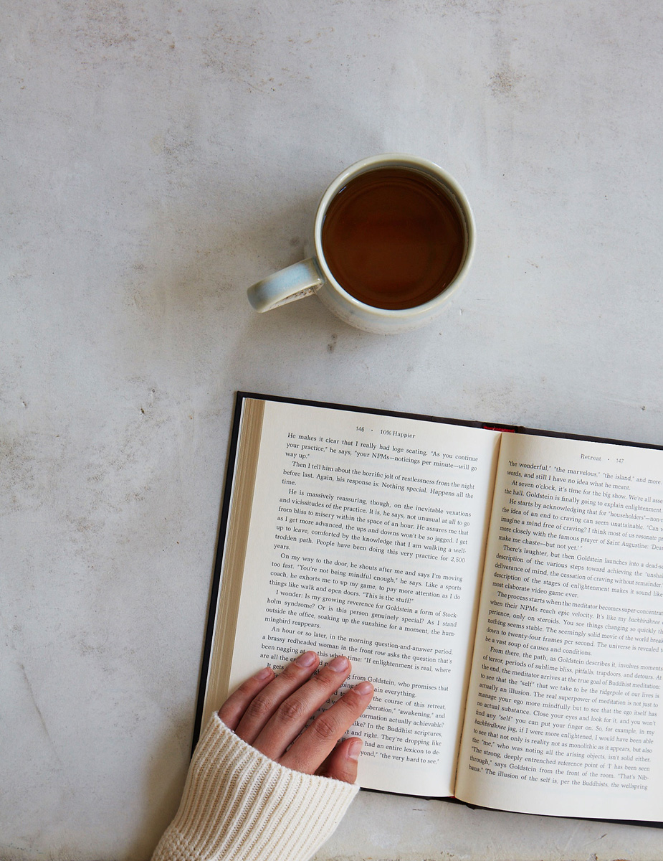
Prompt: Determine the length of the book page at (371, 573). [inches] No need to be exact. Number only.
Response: 9

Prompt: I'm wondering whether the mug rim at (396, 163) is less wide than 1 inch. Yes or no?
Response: no

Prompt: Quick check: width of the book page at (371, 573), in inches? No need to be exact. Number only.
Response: 6

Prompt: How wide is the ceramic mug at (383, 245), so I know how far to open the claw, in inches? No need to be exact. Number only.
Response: 4

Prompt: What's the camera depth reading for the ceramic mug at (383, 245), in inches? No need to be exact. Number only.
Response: 17

